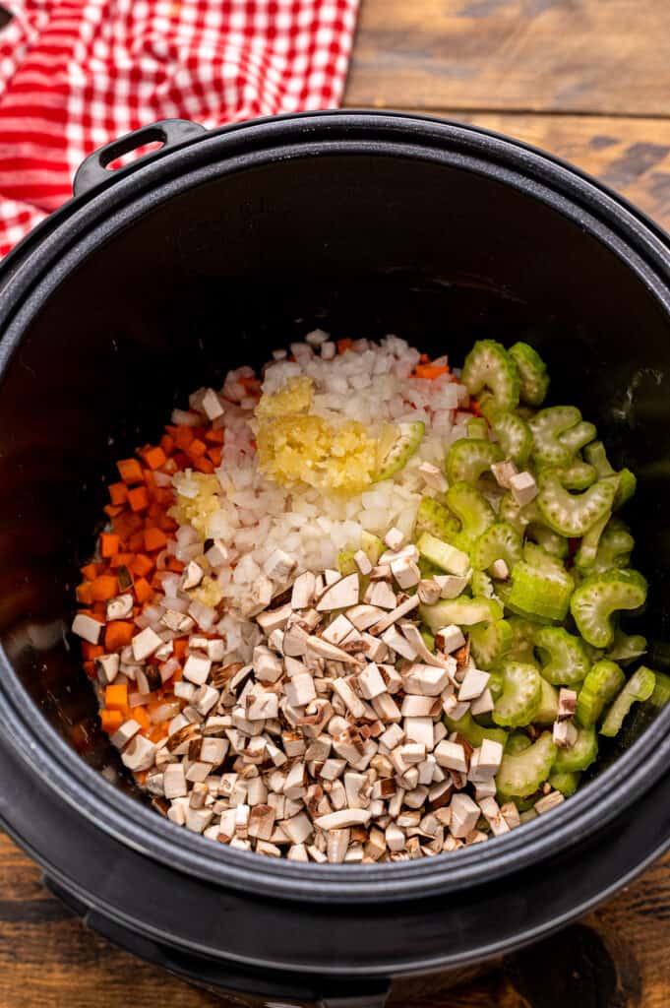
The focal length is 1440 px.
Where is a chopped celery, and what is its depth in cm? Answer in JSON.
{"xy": [574, 504], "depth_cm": 52.3}
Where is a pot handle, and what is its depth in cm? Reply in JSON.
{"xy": [127, 144], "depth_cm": 49.7}
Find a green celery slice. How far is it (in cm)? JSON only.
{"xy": [605, 602], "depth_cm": 50.5}
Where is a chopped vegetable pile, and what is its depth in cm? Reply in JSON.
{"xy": [367, 604], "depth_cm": 51.7}
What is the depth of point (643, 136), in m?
0.618
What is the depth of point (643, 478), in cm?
53.1
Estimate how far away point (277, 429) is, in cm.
54.6
